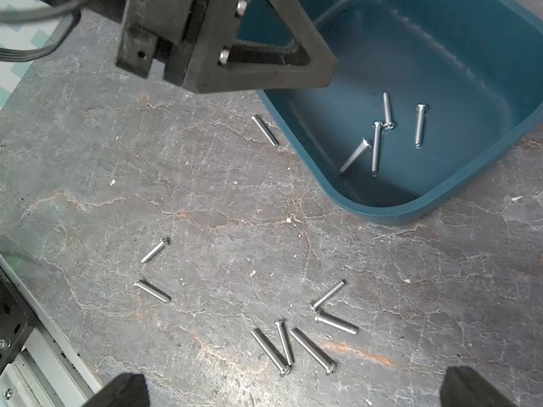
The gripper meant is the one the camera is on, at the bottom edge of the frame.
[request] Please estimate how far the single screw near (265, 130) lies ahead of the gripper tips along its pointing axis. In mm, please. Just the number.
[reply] 272
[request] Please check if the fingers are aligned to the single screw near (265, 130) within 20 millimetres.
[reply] Nope.
